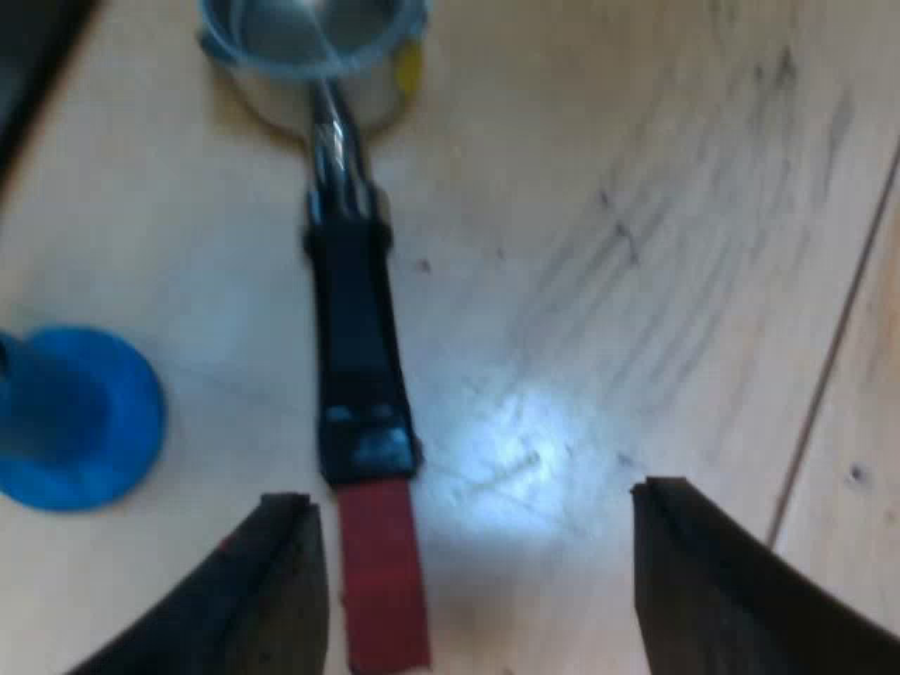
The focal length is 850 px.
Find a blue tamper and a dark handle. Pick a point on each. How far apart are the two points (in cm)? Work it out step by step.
Blue tamper: at (71, 422), depth ≈ 21.1 cm
Dark handle: at (360, 338), depth ≈ 23.2 cm
Gap across the image ≈ 7.2 cm
Depth gap = 23.2 - 21.1 = 2.1 cm
Distance = sqrt(gap across the image^2 + depth gap^2) = sqrt(7.2^2 + 2.1^2) = 7.5 cm
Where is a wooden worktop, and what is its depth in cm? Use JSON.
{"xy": [633, 211], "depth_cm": 26.4}
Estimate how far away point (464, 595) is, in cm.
24.0
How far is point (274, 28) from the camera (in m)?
0.26
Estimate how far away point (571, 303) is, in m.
0.26
